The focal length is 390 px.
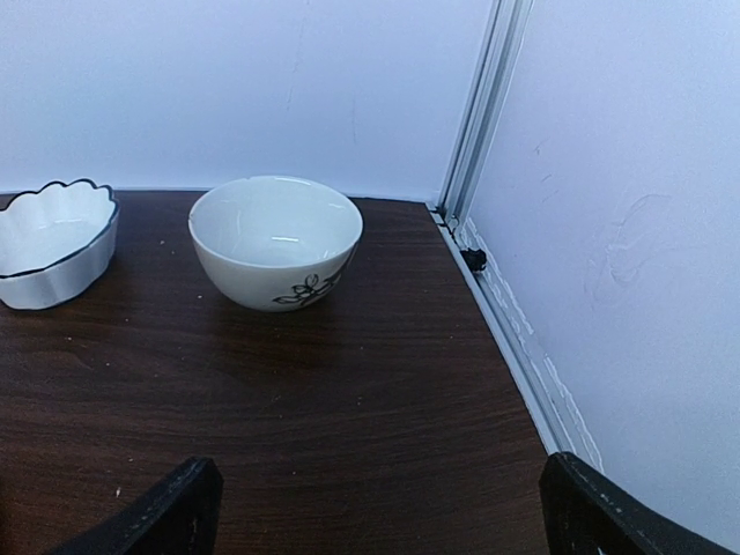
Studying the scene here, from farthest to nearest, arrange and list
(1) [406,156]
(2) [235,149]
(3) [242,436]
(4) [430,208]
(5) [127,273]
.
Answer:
(4) [430,208] → (1) [406,156] → (2) [235,149] → (5) [127,273] → (3) [242,436]

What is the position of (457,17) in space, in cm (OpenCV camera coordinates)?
(8.7, -27.4, 35.2)

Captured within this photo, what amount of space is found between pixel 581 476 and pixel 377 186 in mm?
420

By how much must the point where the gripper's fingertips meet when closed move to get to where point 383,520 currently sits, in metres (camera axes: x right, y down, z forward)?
(0.002, 0.070, 0.079)

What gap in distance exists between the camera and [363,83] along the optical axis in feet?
1.262

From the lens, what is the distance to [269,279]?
0.218 meters

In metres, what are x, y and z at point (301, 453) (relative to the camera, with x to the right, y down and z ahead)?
(-0.040, 0.097, 0.194)

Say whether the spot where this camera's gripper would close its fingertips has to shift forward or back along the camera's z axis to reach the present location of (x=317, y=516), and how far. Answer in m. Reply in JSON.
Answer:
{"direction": "forward", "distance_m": 0.076}

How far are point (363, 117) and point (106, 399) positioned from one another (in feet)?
1.187

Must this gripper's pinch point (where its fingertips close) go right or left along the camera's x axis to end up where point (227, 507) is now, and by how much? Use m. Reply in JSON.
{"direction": "left", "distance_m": 0.075}

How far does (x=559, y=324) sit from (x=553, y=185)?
123 millimetres

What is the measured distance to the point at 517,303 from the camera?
37.8 centimetres

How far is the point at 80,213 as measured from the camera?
28.5 centimetres

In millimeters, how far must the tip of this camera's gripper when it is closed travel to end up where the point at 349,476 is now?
111

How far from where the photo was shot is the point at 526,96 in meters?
0.353

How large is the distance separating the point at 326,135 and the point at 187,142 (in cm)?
15.6

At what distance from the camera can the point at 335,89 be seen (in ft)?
1.258

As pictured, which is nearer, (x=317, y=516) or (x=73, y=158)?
(x=317, y=516)

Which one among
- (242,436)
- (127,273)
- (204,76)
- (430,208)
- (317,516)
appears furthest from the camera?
(430,208)

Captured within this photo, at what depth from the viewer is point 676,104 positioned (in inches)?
7.29

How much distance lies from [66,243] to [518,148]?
44.3 centimetres

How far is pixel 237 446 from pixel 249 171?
0.319 metres

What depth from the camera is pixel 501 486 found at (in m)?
0.195

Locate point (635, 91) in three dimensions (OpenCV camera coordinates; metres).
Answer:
(0.187, -0.132, 0.219)

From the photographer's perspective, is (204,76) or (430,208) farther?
(430,208)

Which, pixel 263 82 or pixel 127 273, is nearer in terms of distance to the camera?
pixel 127 273

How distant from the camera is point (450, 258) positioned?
37.1cm
